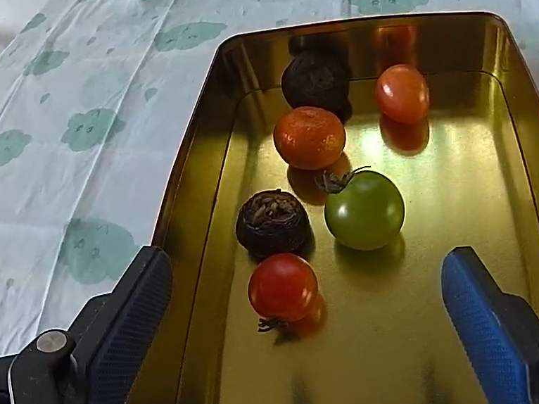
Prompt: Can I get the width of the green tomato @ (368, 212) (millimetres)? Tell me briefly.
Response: 36 millimetres or so.

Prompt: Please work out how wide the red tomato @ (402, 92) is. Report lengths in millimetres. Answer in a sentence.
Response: My estimate is 30 millimetres.

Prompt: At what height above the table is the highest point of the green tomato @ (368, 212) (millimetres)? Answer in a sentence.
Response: It reaches 34 millimetres.

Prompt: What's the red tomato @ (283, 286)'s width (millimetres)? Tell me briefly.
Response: Around 30 millimetres, I'd say.

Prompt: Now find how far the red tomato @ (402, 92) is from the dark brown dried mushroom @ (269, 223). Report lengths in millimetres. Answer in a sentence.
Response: They're about 102 millimetres apart.

